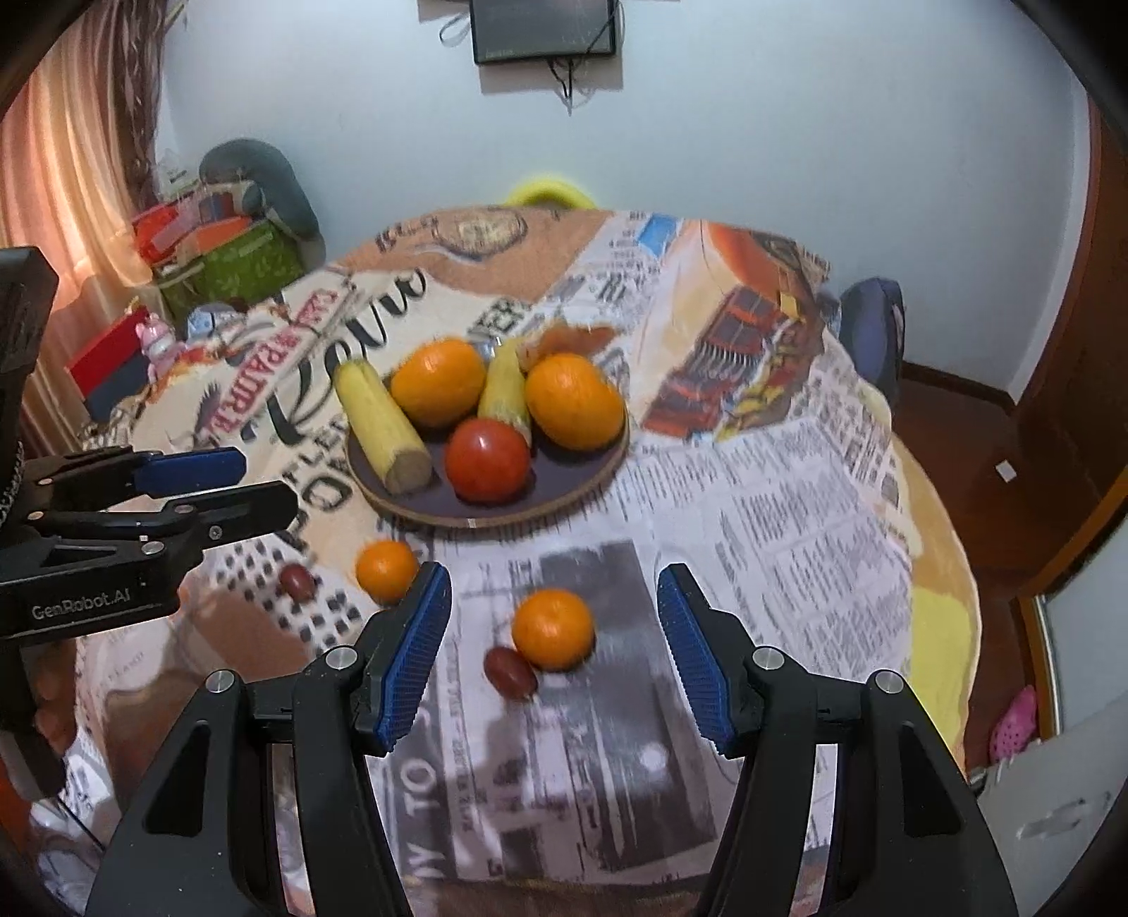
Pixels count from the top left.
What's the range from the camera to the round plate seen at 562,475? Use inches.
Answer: The distance from the camera to the round plate seen at 562,475 is 11 inches.
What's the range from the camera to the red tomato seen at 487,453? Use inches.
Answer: The distance from the camera to the red tomato seen at 487,453 is 9 inches.
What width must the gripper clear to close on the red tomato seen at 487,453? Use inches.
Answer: The red tomato seen at 487,453 is approximately 2 inches in width.
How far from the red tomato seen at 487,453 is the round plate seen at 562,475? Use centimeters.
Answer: The red tomato seen at 487,453 lies at a distance from the round plate seen at 562,475 of about 5 centimeters.
